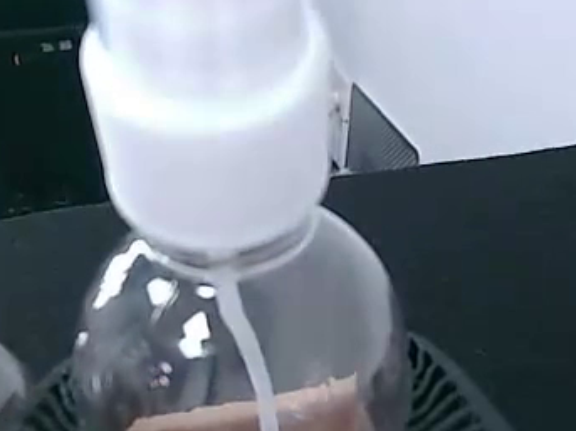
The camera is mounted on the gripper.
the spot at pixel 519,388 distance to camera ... 225 mm
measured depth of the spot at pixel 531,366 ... 231 mm
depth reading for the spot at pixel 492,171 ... 316 mm
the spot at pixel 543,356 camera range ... 235 mm
